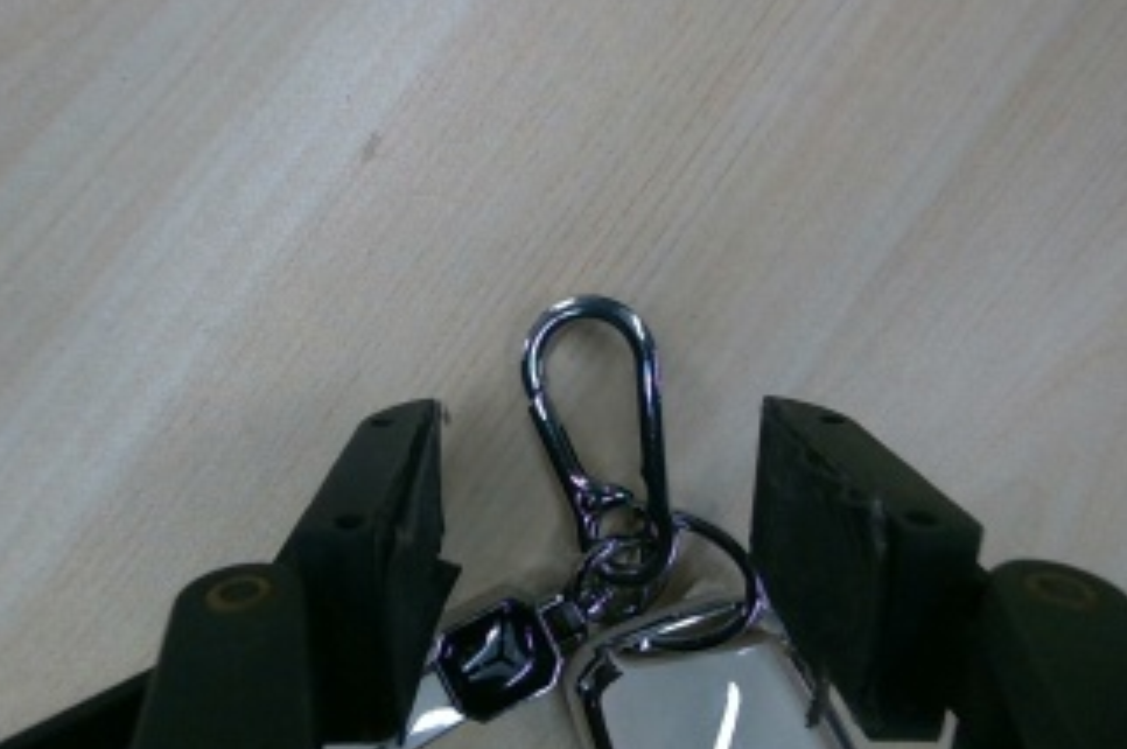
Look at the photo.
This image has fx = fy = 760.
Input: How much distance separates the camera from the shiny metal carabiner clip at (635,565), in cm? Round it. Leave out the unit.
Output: 12
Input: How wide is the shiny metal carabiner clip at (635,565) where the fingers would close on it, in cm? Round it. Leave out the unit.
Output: 2
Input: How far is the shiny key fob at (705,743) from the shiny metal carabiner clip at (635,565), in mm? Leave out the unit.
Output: 29
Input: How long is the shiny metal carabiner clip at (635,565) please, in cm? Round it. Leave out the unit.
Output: 4
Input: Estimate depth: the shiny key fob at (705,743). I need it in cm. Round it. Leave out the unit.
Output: 12
